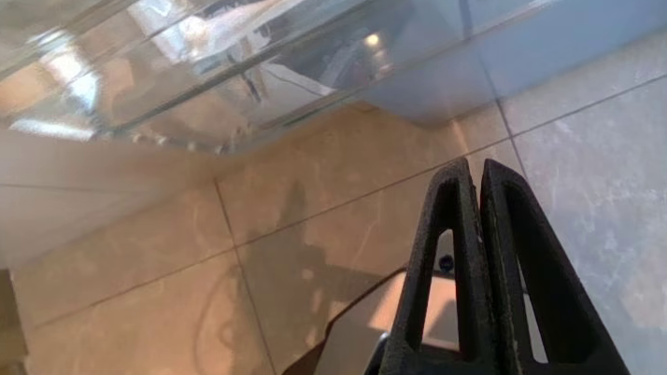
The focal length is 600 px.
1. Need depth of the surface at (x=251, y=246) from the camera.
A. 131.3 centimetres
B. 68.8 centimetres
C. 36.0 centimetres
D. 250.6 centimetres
A
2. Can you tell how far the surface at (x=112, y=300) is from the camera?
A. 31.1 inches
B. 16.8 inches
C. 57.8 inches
C
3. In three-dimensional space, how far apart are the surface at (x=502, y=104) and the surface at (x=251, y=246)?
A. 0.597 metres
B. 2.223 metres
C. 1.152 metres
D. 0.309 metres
A
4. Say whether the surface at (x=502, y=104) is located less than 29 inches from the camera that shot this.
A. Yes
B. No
B
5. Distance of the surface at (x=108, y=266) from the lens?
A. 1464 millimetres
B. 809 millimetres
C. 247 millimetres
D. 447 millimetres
A
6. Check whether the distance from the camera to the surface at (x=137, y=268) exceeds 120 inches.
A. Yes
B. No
B
